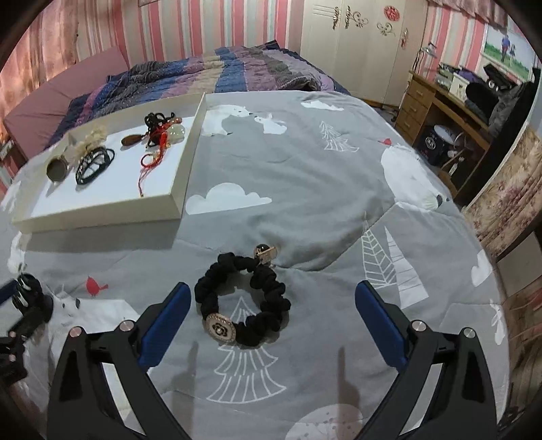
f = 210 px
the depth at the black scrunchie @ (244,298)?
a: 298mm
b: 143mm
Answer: b
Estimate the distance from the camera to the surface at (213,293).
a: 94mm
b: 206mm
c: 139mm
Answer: c
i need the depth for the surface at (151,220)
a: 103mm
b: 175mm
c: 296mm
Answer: b
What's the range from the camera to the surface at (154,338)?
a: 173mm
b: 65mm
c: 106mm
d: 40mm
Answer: b
